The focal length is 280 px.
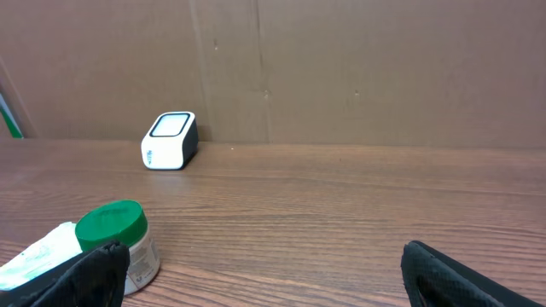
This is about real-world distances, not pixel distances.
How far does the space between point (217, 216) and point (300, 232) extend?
13.1cm

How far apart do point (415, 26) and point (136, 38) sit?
589 millimetres

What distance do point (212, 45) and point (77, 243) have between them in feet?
1.452

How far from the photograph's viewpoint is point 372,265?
1.029 ft

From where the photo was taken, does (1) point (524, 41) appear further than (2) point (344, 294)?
Yes

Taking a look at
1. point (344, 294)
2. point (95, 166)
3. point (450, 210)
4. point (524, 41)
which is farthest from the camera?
point (95, 166)

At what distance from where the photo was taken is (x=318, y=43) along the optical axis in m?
0.542

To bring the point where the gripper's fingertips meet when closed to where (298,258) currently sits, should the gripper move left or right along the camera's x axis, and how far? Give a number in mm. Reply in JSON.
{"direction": "right", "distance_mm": 33}

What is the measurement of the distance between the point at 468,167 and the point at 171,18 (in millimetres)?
659

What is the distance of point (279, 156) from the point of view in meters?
0.589

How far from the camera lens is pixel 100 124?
0.783 metres

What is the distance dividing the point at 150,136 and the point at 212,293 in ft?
1.228

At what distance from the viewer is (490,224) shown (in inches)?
14.05

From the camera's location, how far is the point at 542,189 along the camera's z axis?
41.6 centimetres

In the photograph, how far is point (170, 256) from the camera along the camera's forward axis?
351 mm

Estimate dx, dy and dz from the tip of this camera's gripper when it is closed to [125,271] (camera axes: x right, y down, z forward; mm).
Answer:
(-50, 7, 1)

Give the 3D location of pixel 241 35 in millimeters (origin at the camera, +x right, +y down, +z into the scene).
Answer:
(-61, -242, 571)

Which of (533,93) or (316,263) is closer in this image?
(316,263)

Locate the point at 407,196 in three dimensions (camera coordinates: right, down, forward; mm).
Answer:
(211, 69, 426)

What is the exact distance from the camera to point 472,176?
18.14 inches

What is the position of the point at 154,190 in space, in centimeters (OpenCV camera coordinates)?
(-21.1, 7.0, 50.2)

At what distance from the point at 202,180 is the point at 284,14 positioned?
14.02 inches

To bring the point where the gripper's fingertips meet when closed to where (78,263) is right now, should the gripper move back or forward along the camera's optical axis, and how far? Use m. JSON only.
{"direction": "back", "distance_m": 0.022}

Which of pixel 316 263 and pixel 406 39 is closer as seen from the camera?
pixel 316 263

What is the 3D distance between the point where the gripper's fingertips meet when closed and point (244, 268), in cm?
25.3

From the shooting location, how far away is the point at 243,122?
65.6cm

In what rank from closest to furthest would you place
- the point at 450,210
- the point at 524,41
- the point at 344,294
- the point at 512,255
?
1. the point at 344,294
2. the point at 512,255
3. the point at 450,210
4. the point at 524,41
